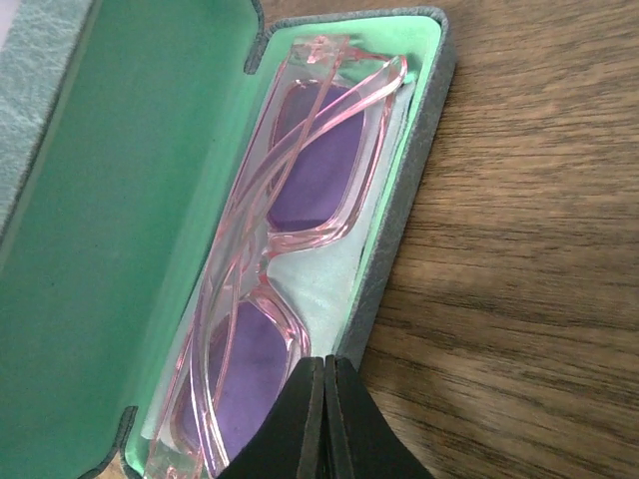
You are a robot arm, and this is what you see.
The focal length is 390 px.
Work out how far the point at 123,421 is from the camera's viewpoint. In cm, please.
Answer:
approx. 13.9 centimetres
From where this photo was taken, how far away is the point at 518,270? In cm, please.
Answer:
approx. 9.1 centimetres
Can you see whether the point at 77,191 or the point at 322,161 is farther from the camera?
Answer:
the point at 322,161
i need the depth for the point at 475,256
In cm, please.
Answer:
approx. 9.8 centimetres
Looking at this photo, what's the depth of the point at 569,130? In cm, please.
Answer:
approx. 9.2 centimetres
